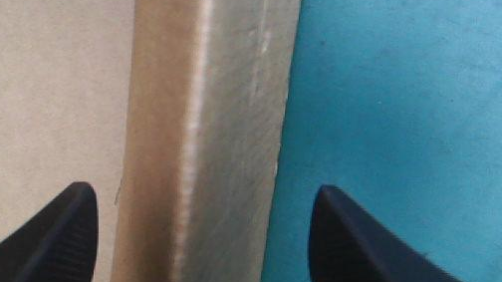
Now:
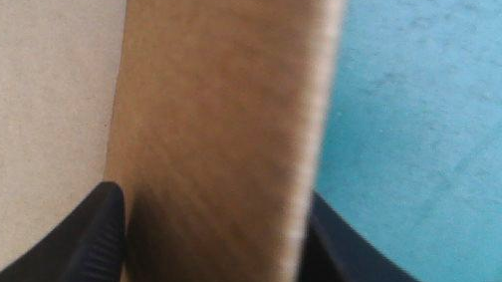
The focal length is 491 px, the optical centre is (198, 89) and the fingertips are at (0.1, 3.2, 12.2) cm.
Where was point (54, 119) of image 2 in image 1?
[103, 107]
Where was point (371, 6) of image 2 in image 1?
out of view
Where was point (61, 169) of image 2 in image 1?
[109, 150]
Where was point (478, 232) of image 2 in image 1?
[481, 195]
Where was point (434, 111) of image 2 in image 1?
[427, 81]
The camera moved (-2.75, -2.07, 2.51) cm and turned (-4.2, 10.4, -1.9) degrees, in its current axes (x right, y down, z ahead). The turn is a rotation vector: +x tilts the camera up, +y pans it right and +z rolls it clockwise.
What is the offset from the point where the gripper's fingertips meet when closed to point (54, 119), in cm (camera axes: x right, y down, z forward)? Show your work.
In image 1: (103, 107)
Lens distortion: small
With the camera's turn undone = (103, 107) rotated by (4.2, -10.4, 1.9) degrees = (6, 66)
Disparity in y = 66 - 119 = -53 px
Pixels from centre = 66 - 89 = -23 px
Depth = (focal length * move down - pixels from centre * move ahead) / disparity = (491 * (-2.07) - (-23) * 2.51) / (-53) = (-1016.37 - (-57.73)) / (-53) = -958.64 / (-53) = 18.1 cm
Right of the camera = (x - centre x) * depth / focal length = (54 - 198) * 18.1 / 491 = -5.3 cm
Down from the camera = (y - centre y) * depth / focal length = (119 - 89) * 18.1 / 491 = 1.1 cm
Offset = (right, down, depth) - fingertips = (-5.3, 1.1, 18.1) - (0.1, 3.2, 12.2) = (-5.4, -2.1, 5.9) cm
Would closing now pinch that exact spot? no
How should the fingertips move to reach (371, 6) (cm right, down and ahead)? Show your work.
In image 1: out of view, so can't triangulate
Estimated depth ~ 15.8 cm
Right of the camera = (x - centre x) * depth / focal length = (371 - 198) * 15.8 / 491 = 5.6 cm
Down from the camera = (y - centre y) * depth / focal length = (6 - 89) * 15.8 / 491 = -2.7 cm
Offset = (right, down, depth) - fingertips = (5.6, -2.7, 15.8) - (0.1, 3.2, 12.2) = (5.5, -5.9, 3.6) cm
Would closing now pinch that exact spot? no
